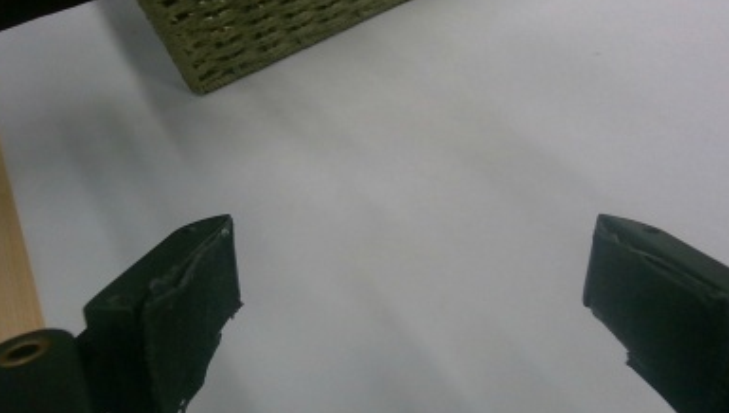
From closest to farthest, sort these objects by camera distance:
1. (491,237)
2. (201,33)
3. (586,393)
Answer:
1. (586,393)
2. (491,237)
3. (201,33)

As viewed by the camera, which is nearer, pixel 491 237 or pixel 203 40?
pixel 491 237

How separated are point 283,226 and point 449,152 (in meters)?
0.108

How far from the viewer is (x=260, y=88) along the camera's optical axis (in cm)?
29.9

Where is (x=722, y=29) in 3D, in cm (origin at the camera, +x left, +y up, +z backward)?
(-25.9, 12.8, -28.9)

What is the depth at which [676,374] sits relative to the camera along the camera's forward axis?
6.9 cm

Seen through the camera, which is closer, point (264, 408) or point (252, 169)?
point (264, 408)

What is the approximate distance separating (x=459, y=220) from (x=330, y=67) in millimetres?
159

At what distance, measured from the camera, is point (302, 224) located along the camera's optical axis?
0.230m

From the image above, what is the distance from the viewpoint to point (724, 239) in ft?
0.651

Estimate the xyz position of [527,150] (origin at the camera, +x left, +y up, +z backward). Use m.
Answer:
(-0.098, 0.034, -0.245)

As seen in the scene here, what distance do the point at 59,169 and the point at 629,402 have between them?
1.114 ft

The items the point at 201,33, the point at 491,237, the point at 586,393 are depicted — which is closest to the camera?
the point at 586,393

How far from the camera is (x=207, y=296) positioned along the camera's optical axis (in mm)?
77

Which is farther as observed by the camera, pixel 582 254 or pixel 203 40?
pixel 203 40

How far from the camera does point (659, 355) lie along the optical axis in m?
0.072

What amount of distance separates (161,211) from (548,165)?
0.227 m

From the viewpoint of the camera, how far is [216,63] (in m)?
0.289

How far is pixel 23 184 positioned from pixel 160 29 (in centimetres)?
13.2

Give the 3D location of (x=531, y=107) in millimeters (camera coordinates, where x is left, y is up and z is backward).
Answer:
(-109, 65, -265)

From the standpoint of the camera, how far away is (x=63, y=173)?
0.267 m

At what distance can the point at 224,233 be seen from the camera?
84mm

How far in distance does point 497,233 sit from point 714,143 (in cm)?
14.5
